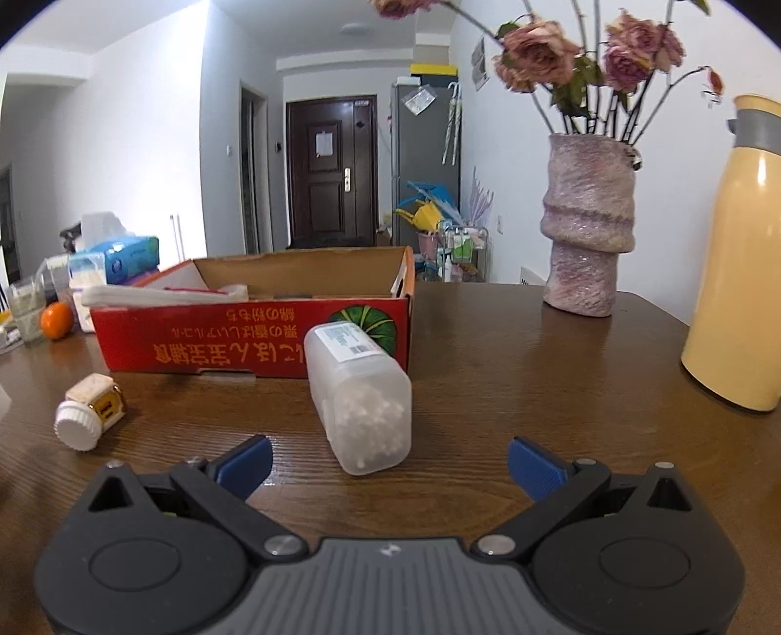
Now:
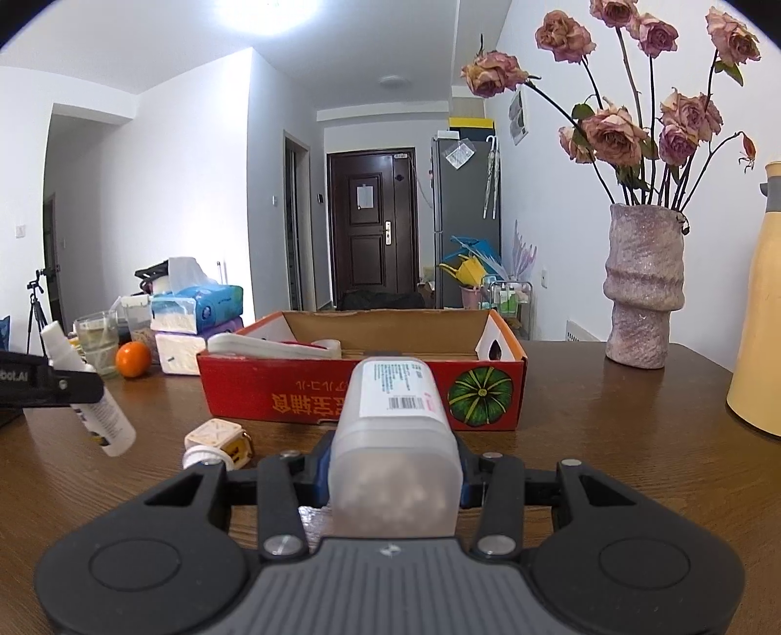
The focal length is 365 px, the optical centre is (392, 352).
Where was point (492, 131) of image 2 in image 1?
[455, 78]
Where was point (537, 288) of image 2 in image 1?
[493, 234]
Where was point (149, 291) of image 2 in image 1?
[73, 250]
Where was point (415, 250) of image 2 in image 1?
[374, 197]
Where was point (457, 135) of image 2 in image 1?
[417, 81]
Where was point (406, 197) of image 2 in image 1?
[366, 144]
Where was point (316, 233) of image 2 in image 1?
[273, 182]
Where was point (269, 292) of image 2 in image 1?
[223, 242]
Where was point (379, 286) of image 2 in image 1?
[337, 233]
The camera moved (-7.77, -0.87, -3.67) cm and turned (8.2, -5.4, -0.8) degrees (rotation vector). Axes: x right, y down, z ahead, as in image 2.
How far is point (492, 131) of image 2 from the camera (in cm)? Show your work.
Match in image 1: (455, 78)
Lens distortion: too large to triangulate
Depth ≈ 262.7 cm
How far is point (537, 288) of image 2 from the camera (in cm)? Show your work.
Match in image 1: (493, 234)
Lens distortion: too large to triangulate
Depth ≈ 187.6 cm
